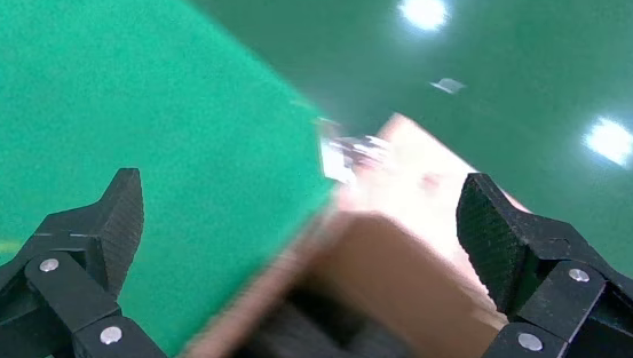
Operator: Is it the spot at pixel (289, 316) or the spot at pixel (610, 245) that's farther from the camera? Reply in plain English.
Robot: The spot at pixel (610, 245), I'd say.
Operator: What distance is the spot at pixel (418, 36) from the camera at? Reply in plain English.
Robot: I'd say 618 mm.
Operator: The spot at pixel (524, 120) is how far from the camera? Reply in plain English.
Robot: The spot at pixel (524, 120) sits about 596 mm away.
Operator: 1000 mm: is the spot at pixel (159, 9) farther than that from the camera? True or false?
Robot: false
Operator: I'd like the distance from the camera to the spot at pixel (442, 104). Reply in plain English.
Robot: The depth is 590 mm.
